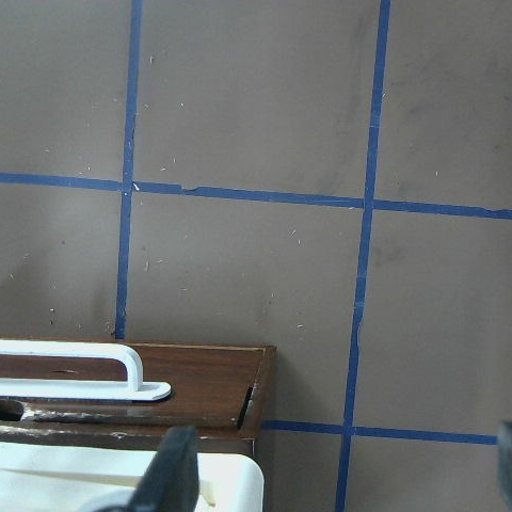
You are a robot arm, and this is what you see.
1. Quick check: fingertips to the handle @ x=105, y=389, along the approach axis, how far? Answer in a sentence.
The forward distance from the fingertips along the gripper's axis to the handle @ x=105, y=389 is 198 millimeters.
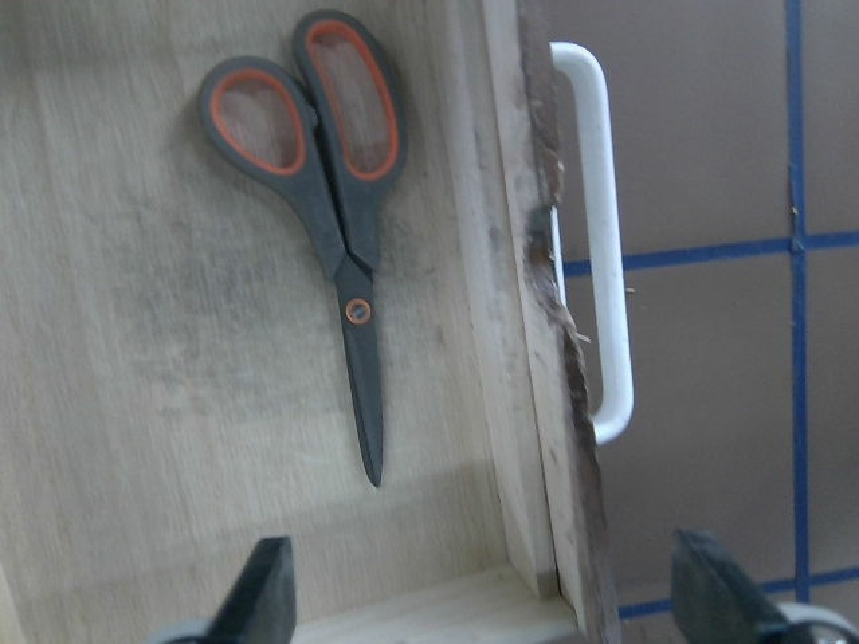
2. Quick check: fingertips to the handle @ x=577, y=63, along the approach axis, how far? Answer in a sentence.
The forward distance from the fingertips along the gripper's axis to the handle @ x=577, y=63 is 100 millimeters.
